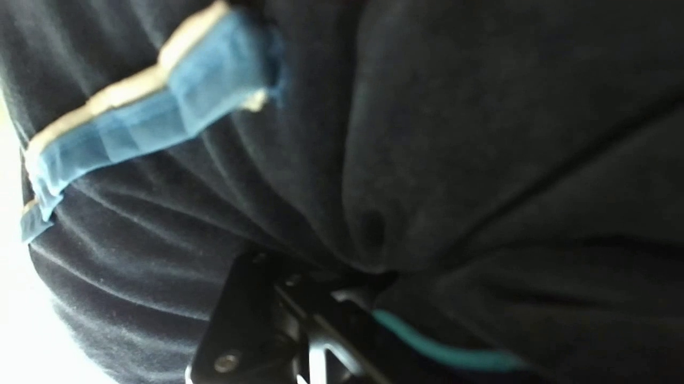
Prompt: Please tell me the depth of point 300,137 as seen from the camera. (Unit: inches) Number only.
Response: 4

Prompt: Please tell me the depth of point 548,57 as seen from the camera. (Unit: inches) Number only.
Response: 3

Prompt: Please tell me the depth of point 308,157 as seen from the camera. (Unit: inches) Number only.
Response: 4

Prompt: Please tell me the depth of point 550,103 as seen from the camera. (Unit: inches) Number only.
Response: 3

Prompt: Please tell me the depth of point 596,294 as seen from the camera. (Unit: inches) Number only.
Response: 3

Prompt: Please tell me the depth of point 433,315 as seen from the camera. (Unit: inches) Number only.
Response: 4

